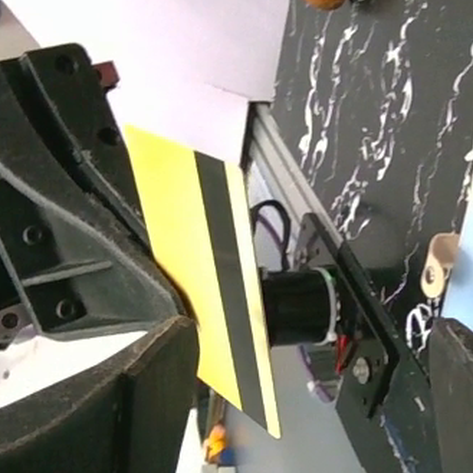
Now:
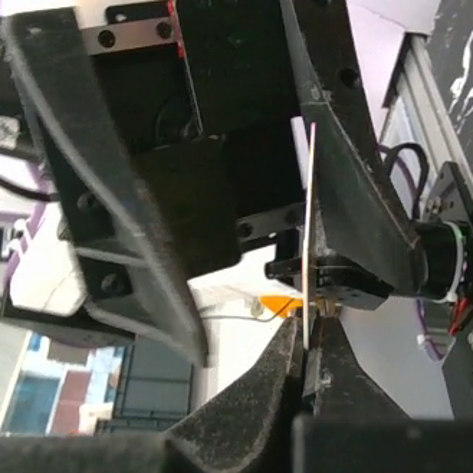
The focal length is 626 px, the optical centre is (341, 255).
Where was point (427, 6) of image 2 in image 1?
[266, 76]
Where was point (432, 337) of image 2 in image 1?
[322, 382]
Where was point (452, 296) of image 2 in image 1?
[331, 336]
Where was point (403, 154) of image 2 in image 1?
[263, 212]
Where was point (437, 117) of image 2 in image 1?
[291, 174]
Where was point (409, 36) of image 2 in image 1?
[253, 105]
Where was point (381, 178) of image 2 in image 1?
moved
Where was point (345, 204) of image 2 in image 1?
moved
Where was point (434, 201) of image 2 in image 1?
[301, 252]
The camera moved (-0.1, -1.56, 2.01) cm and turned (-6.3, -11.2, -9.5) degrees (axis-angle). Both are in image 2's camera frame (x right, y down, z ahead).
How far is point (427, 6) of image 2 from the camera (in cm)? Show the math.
In image 1: (266, 76)
Lens distortion: small
With the camera's turn undone = (266, 76) rotated by (6.3, 11.2, 9.5) degrees = (426, -1)
Disparity in y = -1 - 6 = -7 px, too small to triangulate
Depth ~ 66.0 cm
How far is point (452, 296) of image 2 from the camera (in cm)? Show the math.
In image 1: (331, 336)
Lens distortion: small
With the camera's turn undone = (331, 336) rotated by (6.3, 11.2, 9.5) degrees = (446, 275)
Disparity in y = 275 - 296 = -21 px
Pixels from centre = 275 - 255 = 20 px
Depth = (focal length * move down - pixels from centre * move ahead) / disparity = (626 * (-1.56) - 20 * 2.01) / (-21) = (-976.56 - 40.2) / (-21) = -1016.76 / (-21) = 48.4 cm
